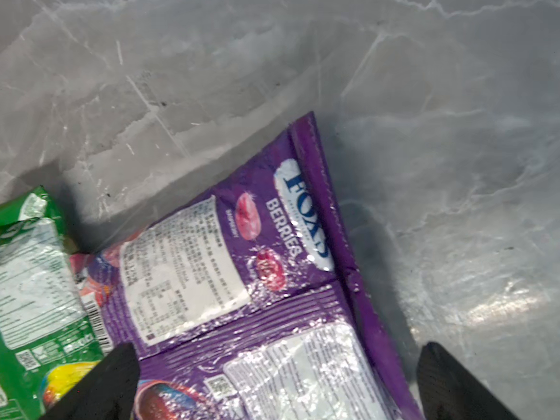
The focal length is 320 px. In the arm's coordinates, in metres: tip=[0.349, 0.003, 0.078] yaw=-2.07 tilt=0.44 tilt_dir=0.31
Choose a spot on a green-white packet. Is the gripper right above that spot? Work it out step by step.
Green-white packet: pixel (24, 331)
Spot straight below the gripper: (302, 295)
Gap right in the image: about -0.160 m
Gap up in the image: about -0.046 m
Image right, in the arm's axes = (cos(yaw), sin(yaw)) = (cos(-2.07), sin(-2.07)) = (-0.479, -0.878)
Image up, in the arm's axes = (-sin(yaw), cos(yaw)) = (0.878, -0.479)
Move = gap right * image right + gap up * image up = -0.160 * (-0.479, -0.878) + (-0.046) * (0.878, -0.479) = (0.036, 0.163) m
Target = tip + move = (0.349, 0.003) + (0.036, 0.163) = (0.385, 0.166) m
Distance to move = sqrt(0.036^2 + 0.163^2) = 0.167 m
Lined up (within 0.02 m)? 0.167 >= 0.02, so no
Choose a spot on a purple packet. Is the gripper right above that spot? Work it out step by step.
Purple packet: pixel (269, 389)
Spot straight below the gripper: (302, 295)
Gap right in the image: about -0.015 m
Gap up in the image: about -0.044 m
Image right, in the arm's axes = (cos(yaw), sin(yaw)) = (cos(-2.07), sin(-2.07)) = (-0.479, -0.878)
Image up, in the arm's axes = (-sin(yaw), cos(yaw)) = (0.878, -0.479)
Move = gap right * image right + gap up * image up = -0.015 * (-0.479, -0.878) + (-0.044) * (0.878, -0.479) = (-0.031, 0.034) m
Target = tip + move = (0.349, 0.003) + (-0.031, 0.034) = (0.318, 0.037) m
Distance to move = sqrt((-0.031)^2 + 0.034^2) = 0.046 m
Lined up (within 0.02 m)? 0.046 >= 0.02, so no
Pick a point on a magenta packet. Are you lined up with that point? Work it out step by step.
Magenta packet: pixel (250, 247)
Spot straight below the gripper: (302, 295)
Gap right in the image: about -0.022 m
Gap up in the image: about 0.015 m
Image right, in the arm's axes = (cos(yaw), sin(yaw)) = (cos(-2.07), sin(-2.07)) = (-0.479, -0.878)
Image up, in the arm's axes = (-sin(yaw), cos(yaw)) = (0.878, -0.479)
Move = gap right * image right + gap up * image up = -0.022 * (-0.479, -0.878) + 0.015 * (0.878, -0.479) = (0.024, 0.012) m
Target = tip + move = (0.349, 0.003) + (0.024, 0.012) = (0.373, 0.015) m
Distance to move = sqrt(0.024^2 + 0.012^2) = 0.027 m
Lined up (within 0.02 m)? 0.027 >= 0.02, so no
